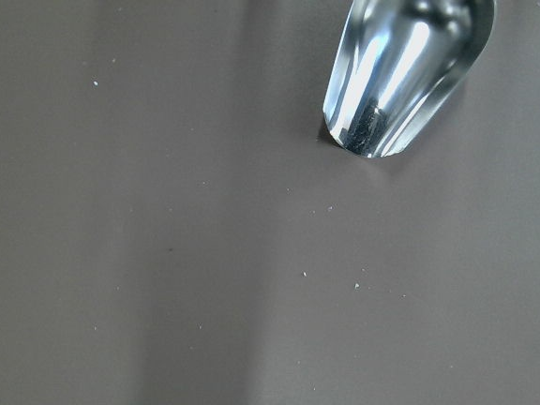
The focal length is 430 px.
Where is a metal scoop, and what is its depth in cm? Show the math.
Location: (406, 51)
Endpoints: (337, 52), (455, 85)
Span in the image = √((455 − 337)² + (85 − 52)²) = 123 px
Real span ≈ 8.8 cm
Depth = focal length × real span / span in the image = 430 × 8.8 / 123 = 30.8 cm
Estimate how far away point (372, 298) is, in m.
0.331
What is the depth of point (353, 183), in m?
0.334
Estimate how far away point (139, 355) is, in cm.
33.7
